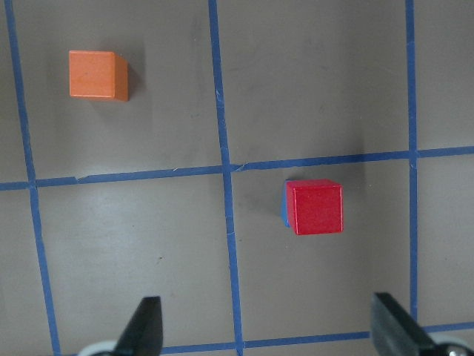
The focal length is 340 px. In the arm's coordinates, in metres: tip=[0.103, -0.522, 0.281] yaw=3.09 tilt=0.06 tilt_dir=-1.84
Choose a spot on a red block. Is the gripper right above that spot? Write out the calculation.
Red block: pixel (313, 200)
Going straight down, the gripper lands at: (245, 212)
Offset right in the picture ≈ 0.067 m
Offset up in the picture ≈ 0.023 m
Picture right, in the arm's axes = (cos(yaw), sin(yaw)) = (cos(3.09), sin(3.09)) = (-0.999, 0.052)
Picture up, in the arm's axes = (-sin(yaw), cos(yaw)) = (-0.052, -0.999)
Move = offset right × picture right + offset up × picture up = 0.067 × (-0.999, 0.052) + 0.023 × (-0.052, -0.999) = (-0.068, -0.019) m
New position = tip + move = (0.103, -0.522) + (-0.068, -0.019) = (0.035, -0.541) m
Length of the move = √((-0.068)² + (-0.019)²) = 0.071 m
Lined up (within 0.02 m)? 0.071 ≥ 0.02, so no
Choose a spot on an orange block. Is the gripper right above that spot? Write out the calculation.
Orange block: pixel (98, 72)
Going straight down, the gripper lands at: (245, 212)
Offset right in the picture ≈ -0.157 m
Offset up in the picture ≈ 0.164 m
Picture right, in the arm's axes = (cos(yaw), sin(yaw)) = (cos(3.09), sin(3.09)) = (-0.999, 0.052)
Picture up, in the arm's axes = (-sin(yaw), cos(yaw)) = (-0.052, -0.999)
Move = offset right × picture right + offset up × picture up = -0.157 × (-0.999, 0.052) + 0.164 × (-0.052, -0.999) = (0.148, -0.172) m
New position = tip + move = (0.103, -0.522) + (0.148, -0.172) = (0.251, -0.694) m
Length of the move = √(0.148² + (-0.172)²) = 0.227 m
Lined up (within 0.02 m)? 0.227 ≥ 0.02, so no
